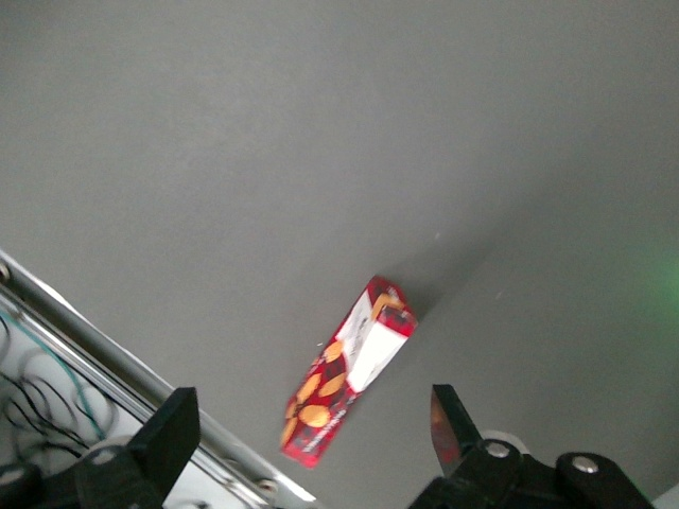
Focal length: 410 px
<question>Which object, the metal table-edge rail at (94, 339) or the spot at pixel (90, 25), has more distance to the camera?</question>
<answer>The metal table-edge rail at (94, 339).</answer>
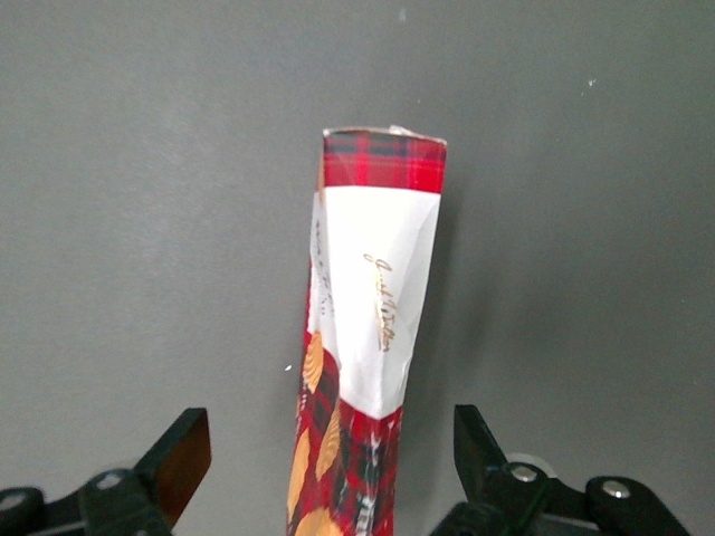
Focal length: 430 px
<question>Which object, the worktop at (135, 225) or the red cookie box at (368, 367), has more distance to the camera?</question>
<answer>The worktop.</answer>
